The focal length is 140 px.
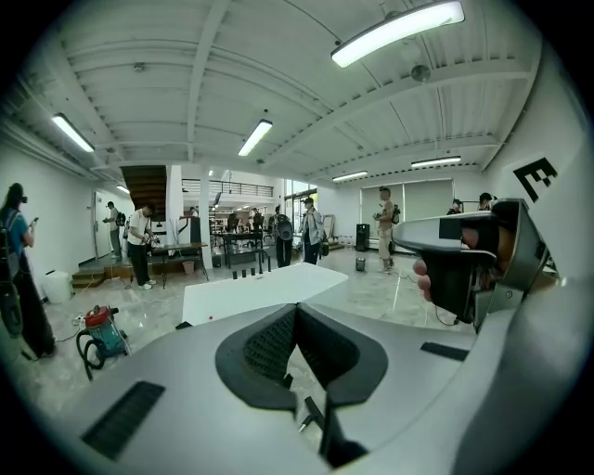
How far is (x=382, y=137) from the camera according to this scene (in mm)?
2285

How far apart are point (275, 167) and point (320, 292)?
394.2 cm

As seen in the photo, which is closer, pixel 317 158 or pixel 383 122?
pixel 383 122

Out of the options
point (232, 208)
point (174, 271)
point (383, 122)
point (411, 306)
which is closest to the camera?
point (411, 306)

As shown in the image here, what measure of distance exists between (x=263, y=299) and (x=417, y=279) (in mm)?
2997

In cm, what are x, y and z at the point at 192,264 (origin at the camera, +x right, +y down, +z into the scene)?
(-244.9, 70.7, 288.3)

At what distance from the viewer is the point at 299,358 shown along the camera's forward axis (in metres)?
0.976

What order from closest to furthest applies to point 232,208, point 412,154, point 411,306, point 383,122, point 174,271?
point 411,306 < point 383,122 < point 412,154 < point 174,271 < point 232,208

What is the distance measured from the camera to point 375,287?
220.0 cm

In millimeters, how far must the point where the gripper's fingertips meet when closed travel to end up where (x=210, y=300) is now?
1170

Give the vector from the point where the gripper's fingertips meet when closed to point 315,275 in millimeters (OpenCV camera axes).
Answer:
(205, 383, 1388)

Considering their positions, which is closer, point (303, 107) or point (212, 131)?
point (303, 107)

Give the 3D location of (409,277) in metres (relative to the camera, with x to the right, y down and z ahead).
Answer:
(2.354, 0.881, 2.374)

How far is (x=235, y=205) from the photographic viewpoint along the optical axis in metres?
4.560

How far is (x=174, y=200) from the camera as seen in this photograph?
2.976 metres

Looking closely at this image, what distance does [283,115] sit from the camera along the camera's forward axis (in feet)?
6.060

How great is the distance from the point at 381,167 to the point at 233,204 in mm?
4970

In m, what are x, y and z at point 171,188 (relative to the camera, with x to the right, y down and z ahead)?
(-3.049, -1.144, 2.700)

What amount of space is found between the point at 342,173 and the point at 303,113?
102.14 inches

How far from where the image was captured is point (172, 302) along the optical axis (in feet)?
5.268

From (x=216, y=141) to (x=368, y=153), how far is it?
351.5 centimetres

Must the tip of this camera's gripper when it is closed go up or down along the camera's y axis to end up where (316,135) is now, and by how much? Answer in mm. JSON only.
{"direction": "up", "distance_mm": 1816}

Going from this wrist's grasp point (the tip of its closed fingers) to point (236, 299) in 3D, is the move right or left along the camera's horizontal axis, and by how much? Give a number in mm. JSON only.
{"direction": "left", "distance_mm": 474}

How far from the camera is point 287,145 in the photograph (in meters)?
2.666

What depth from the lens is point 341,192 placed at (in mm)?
5397

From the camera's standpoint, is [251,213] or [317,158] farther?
[251,213]

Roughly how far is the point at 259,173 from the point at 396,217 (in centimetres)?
356.8
